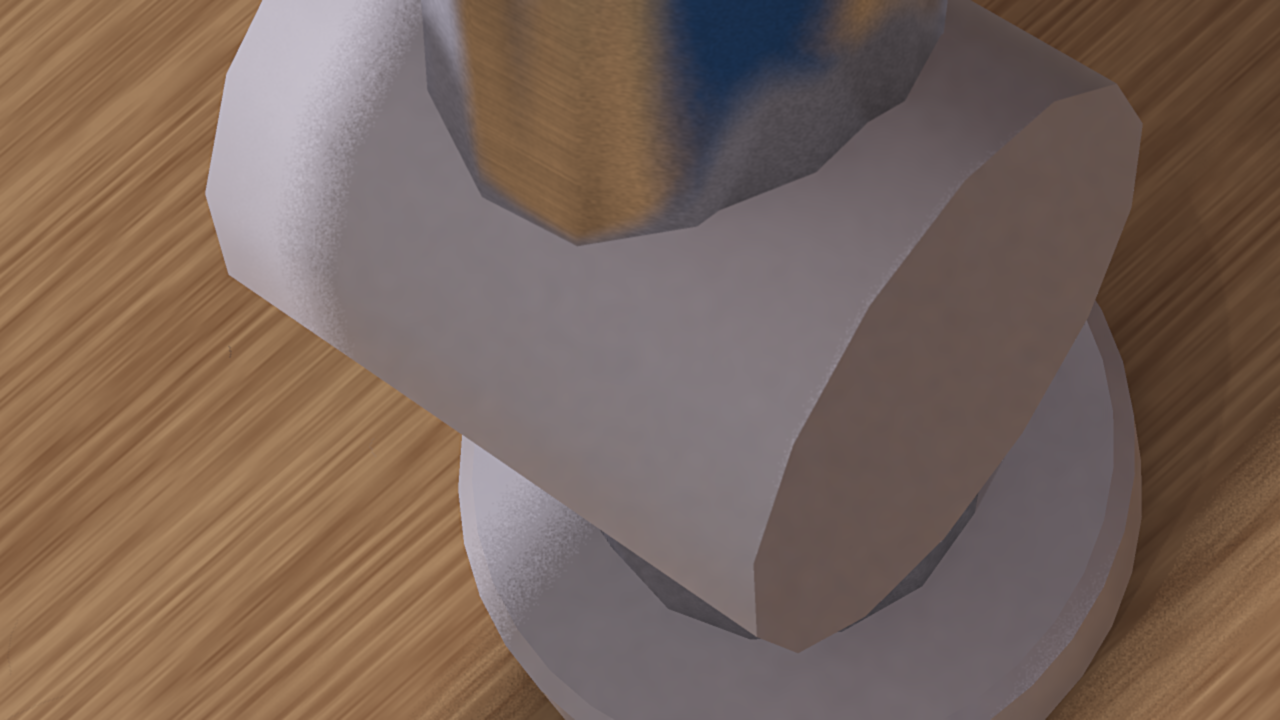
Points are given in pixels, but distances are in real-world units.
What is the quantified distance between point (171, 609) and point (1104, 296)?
8.61 inches

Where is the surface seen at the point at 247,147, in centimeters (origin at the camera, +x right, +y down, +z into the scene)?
(-6.5, -3.5, 51.9)

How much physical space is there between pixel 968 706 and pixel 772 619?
0.125m

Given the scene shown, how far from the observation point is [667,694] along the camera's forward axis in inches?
25.00

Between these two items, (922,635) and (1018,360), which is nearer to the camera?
(1018,360)

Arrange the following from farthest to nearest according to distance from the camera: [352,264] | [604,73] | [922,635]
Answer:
[922,635], [352,264], [604,73]

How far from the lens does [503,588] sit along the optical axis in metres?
0.651

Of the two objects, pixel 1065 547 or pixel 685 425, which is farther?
pixel 1065 547

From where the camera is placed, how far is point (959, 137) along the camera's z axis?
477 millimetres

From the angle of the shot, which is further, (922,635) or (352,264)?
(922,635)

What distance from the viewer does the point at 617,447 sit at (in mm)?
494

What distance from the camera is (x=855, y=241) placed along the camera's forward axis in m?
0.470

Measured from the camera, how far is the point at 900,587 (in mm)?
627

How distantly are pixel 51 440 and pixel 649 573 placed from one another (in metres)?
0.175

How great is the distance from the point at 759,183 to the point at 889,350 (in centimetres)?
3.4

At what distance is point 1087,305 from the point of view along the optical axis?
21.94 inches

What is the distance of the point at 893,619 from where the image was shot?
631mm

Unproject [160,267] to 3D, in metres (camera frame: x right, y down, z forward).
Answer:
(-0.112, -0.022, 0.736)

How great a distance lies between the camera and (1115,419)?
0.638 m

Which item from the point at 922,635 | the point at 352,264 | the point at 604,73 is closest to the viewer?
the point at 604,73

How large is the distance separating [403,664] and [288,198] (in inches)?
7.60

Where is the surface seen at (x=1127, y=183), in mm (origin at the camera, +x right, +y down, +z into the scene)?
(84, -30, 538)

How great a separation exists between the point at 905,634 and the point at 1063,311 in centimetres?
10.6
